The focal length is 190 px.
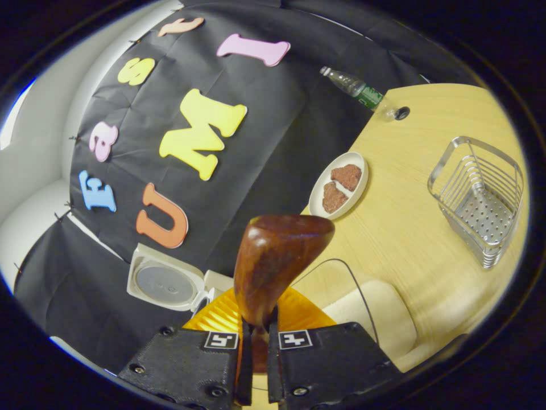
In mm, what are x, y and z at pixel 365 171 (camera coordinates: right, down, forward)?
(210, -86, 363)

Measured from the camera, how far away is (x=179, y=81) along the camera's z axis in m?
0.535

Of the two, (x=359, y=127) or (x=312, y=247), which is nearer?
(x=312, y=247)

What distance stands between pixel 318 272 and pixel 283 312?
0.288m

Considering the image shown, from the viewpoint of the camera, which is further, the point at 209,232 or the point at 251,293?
the point at 209,232

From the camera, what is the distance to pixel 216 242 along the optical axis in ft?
2.541

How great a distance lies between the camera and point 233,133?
2.097 ft

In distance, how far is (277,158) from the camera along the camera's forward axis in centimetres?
66.0

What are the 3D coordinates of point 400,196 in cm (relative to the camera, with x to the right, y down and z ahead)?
(22.3, -1.8, 25.8)

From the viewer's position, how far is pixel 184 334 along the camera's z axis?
55mm

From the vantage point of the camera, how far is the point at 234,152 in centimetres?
66.8

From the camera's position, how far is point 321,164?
2.163 ft

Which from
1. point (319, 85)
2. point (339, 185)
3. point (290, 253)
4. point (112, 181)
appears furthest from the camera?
point (112, 181)

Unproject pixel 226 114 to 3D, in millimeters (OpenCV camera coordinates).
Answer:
(-173, -400, 607)

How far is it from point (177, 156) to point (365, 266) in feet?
2.592

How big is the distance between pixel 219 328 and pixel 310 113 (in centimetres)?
70.4

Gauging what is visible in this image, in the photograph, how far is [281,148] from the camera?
64.4cm

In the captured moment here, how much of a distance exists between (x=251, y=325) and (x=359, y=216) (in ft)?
1.066

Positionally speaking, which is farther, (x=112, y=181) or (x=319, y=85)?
(x=112, y=181)

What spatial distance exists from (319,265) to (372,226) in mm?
148

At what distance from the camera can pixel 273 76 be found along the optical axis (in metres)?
0.517

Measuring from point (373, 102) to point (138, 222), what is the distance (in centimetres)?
110.2

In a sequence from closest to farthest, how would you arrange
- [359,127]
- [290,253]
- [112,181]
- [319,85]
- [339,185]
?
[290,253] → [339,185] → [319,85] → [359,127] → [112,181]
